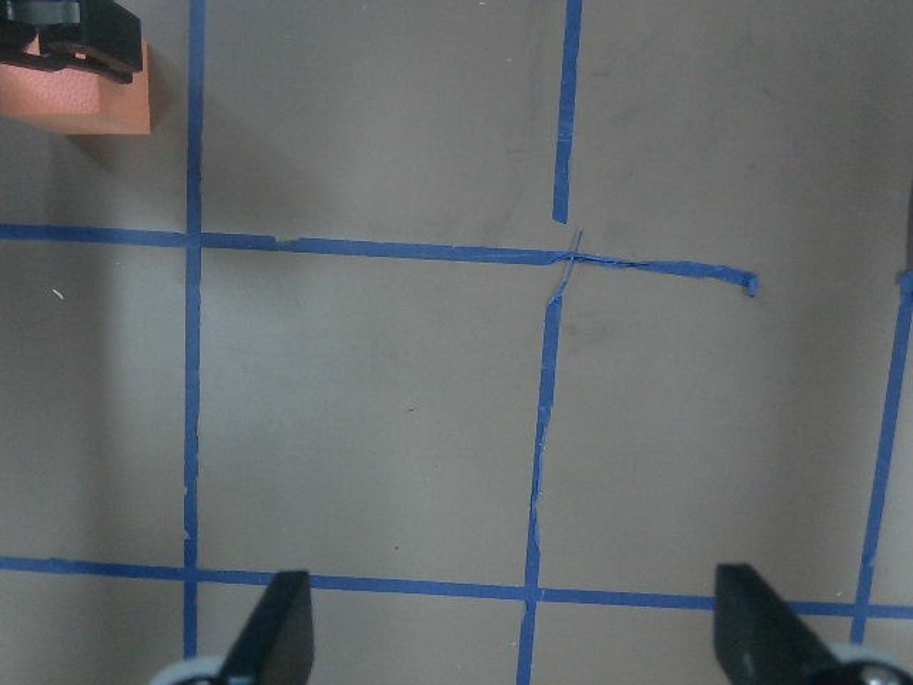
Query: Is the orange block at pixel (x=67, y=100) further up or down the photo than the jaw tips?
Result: The orange block at pixel (x=67, y=100) is further up in the photo.
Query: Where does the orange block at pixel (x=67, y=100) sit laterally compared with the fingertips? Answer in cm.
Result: That's 23.7 cm left.
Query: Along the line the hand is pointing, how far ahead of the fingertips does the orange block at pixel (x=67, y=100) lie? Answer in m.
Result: Around 0.231 m forward.
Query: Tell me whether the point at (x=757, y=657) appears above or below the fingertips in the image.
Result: In the image, the point at (x=757, y=657) is below the fingertips.
